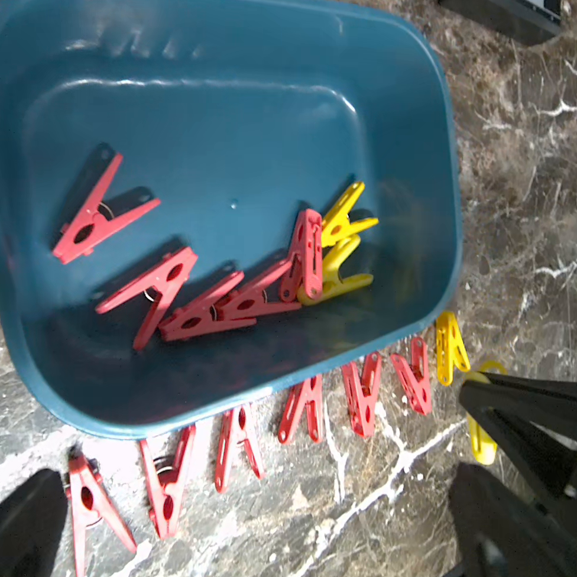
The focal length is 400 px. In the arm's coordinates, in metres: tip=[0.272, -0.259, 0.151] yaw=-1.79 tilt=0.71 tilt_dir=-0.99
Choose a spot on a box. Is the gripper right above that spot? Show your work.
Box: at (216, 174)
Spot straight below the gripper: (159, 398)
Offset right in the image ≈ 0.052 m
Offset up in the image ≈ 0.099 m
Image right, in the arm's axes = (cos(yaw), sin(yaw)) = (cos(-1.79), sin(-1.79)) = (-0.217, -0.976)
Image up, in the arm's axes = (-sin(yaw), cos(yaw)) = (0.976, -0.217)
Move = offset right × image right + offset up × image up = 0.052 × (-0.217, -0.976) + 0.099 × (0.976, -0.217) = (0.085, -0.072) m
New position = tip + move = (0.272, -0.259) + (0.085, -0.072) = (0.357, -0.331) m
Length of the move = √(0.085² + (-0.072)²) = 0.111 m
Lined up (within 0.02 m)? 0.111 ≥ 0.02, so no
